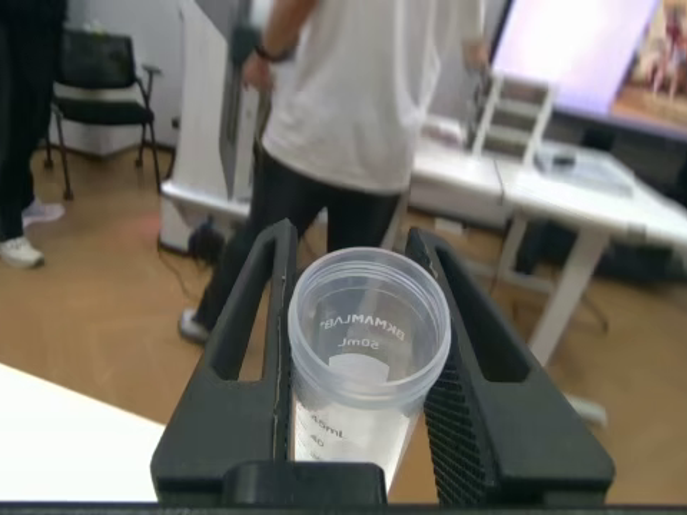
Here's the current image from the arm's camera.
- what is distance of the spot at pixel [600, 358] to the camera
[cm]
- 200 centimeters
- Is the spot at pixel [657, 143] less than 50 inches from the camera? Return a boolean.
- false
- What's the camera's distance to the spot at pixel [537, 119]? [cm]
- 163 centimeters
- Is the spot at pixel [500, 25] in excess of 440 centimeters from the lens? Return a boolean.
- false
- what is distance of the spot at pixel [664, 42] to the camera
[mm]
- 2281 millimeters
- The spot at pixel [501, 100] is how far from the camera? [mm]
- 1628 millimeters
